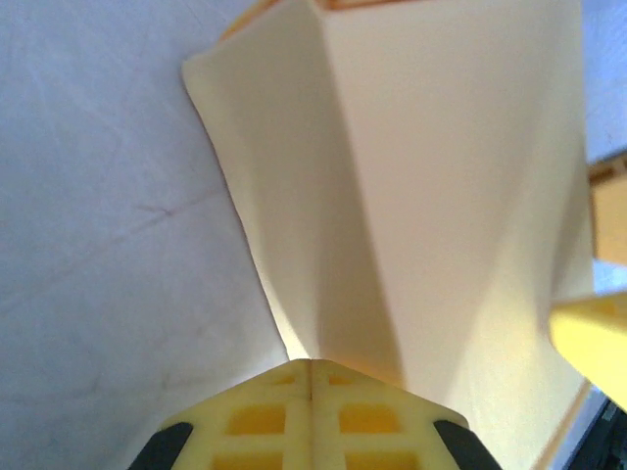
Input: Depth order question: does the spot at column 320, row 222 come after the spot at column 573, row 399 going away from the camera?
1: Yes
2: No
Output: 2: No
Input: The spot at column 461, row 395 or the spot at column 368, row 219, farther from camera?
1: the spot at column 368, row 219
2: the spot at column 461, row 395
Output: 2: the spot at column 461, row 395
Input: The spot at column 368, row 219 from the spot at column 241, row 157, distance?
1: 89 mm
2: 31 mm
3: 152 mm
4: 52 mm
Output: 2: 31 mm
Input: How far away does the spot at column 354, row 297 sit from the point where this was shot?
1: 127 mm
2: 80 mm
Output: 2: 80 mm
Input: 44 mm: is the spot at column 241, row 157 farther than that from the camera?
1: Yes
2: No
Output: 1: Yes
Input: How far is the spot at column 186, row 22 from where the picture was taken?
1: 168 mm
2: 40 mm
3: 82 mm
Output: 3: 82 mm
